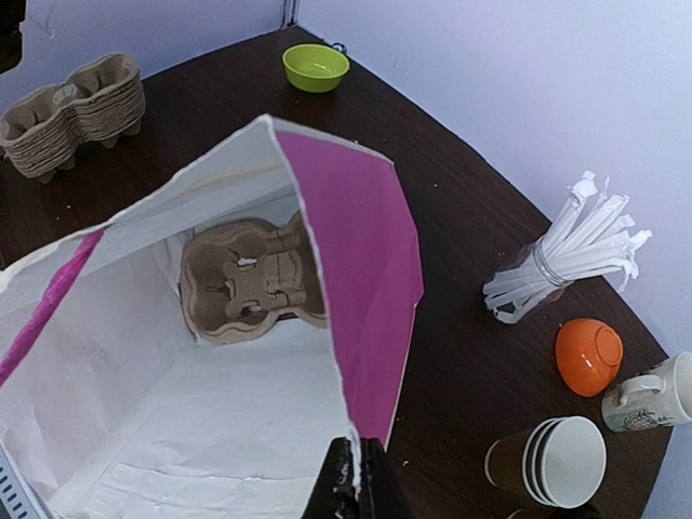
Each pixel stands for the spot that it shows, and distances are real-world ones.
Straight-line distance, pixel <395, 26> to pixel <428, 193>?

about 33.6 cm

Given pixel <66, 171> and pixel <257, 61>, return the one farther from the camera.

pixel <257, 61>

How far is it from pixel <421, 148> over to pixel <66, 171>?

about 55.8 cm

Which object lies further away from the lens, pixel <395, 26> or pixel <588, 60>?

pixel <395, 26>

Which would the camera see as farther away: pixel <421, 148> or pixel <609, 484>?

pixel <421, 148>

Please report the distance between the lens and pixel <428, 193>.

about 52.7 cm

